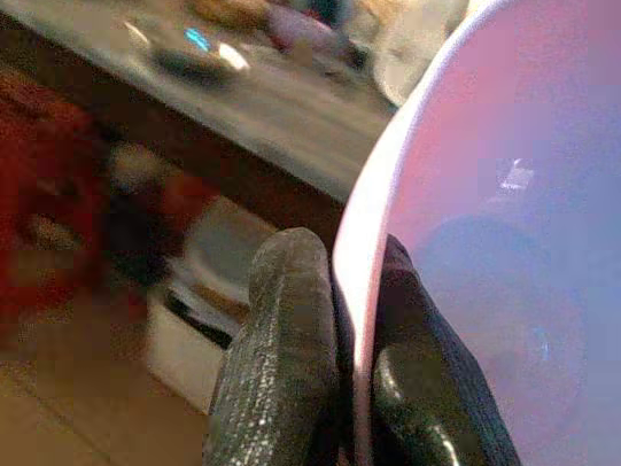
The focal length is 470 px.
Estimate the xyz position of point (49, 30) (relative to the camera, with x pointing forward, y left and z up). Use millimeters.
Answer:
(484, 282, 219)

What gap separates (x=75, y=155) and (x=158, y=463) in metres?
0.600

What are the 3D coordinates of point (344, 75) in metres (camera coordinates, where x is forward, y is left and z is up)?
(0.858, -0.064, 0.294)

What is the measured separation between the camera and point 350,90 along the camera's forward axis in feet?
2.582

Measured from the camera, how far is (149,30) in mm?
557

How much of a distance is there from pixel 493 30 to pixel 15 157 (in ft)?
2.958

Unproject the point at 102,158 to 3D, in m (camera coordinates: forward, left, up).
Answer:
(1.000, 0.460, 0.164)

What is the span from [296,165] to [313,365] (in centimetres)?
35.4

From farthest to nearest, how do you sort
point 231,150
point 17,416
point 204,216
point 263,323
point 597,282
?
point 204,216
point 17,416
point 231,150
point 597,282
point 263,323

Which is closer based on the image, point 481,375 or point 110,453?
point 481,375

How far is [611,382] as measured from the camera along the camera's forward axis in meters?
0.147

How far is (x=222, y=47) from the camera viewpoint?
57.4 cm

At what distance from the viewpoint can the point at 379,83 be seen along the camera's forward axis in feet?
2.410

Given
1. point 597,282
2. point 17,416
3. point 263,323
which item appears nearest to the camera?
point 263,323

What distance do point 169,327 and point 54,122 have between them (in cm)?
44.4

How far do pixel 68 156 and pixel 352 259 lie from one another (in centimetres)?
93.1

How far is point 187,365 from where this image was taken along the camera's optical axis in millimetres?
861

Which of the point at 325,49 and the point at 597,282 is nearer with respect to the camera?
the point at 597,282

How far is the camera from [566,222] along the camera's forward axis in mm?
144

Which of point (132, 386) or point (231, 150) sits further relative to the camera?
point (132, 386)

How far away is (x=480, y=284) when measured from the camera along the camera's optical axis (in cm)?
14.0

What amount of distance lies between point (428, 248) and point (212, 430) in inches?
3.73

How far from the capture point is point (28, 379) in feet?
2.895
